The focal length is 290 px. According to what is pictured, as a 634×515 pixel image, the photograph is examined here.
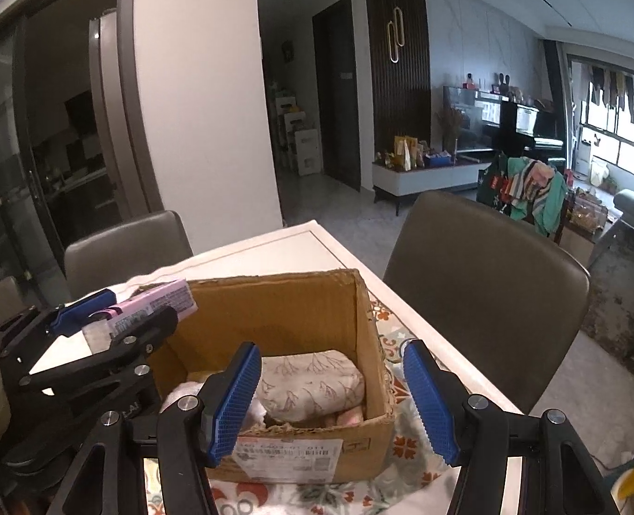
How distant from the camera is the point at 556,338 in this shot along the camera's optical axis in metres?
0.26

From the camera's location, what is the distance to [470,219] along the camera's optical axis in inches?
15.78

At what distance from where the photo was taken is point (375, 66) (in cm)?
200.0

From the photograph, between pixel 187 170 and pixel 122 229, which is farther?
pixel 187 170

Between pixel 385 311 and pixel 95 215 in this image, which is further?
pixel 95 215

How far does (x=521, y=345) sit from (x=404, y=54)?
2621mm

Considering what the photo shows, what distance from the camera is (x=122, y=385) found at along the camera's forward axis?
0.284 ft

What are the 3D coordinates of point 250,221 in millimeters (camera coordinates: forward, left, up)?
(1478, 350, 190)

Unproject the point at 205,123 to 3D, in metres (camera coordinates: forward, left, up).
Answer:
(1.148, 0.515, 0.619)

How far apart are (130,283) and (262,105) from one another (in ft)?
3.41

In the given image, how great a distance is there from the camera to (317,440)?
133 millimetres

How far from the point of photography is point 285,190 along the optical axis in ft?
10.41

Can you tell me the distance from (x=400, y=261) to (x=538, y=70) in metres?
4.54

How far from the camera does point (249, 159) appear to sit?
1320 mm

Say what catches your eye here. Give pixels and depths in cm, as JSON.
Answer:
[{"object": "patterned floral cloth", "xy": [281, 508], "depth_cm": 19.0}]

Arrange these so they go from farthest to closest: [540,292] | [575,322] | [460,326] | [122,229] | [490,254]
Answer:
[122,229]
[460,326]
[490,254]
[540,292]
[575,322]

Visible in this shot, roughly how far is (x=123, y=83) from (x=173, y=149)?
17.57 inches

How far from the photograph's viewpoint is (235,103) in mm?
1158
